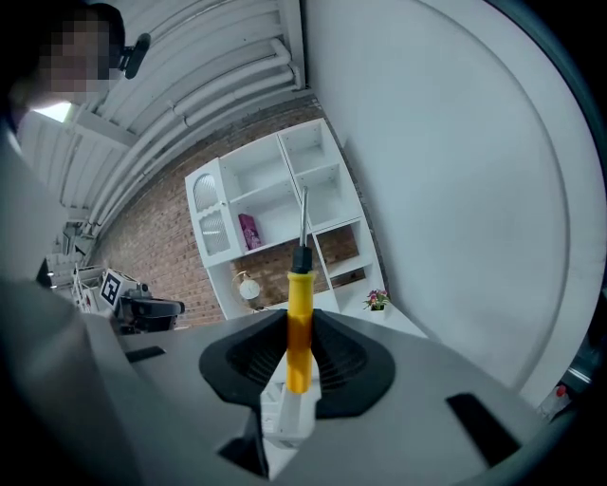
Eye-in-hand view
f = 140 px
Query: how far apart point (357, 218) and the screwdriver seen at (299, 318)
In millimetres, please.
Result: 739 mm
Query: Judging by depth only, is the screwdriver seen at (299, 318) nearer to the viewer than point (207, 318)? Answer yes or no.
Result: Yes
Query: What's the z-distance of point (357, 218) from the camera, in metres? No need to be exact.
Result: 0.75 m
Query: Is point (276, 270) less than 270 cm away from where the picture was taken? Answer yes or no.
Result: Yes
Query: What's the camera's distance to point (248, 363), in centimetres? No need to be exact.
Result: 6 cm
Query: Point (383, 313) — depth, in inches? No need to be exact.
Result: 23 in
